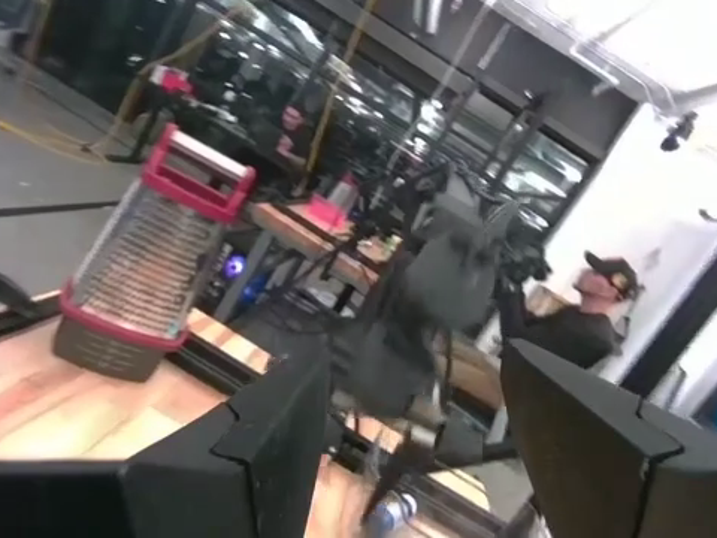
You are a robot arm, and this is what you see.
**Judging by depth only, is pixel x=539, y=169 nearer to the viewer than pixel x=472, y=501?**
Nope

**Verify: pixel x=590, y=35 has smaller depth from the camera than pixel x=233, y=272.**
Nope

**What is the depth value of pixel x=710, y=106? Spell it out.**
Three hundred seventy-seven centimetres

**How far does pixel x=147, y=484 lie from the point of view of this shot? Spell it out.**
Four centimetres

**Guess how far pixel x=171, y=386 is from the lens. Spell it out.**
Sixty-seven centimetres

